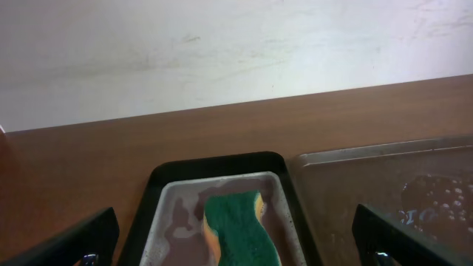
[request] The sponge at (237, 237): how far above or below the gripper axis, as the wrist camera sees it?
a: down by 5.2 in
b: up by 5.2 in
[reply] a: down by 5.2 in
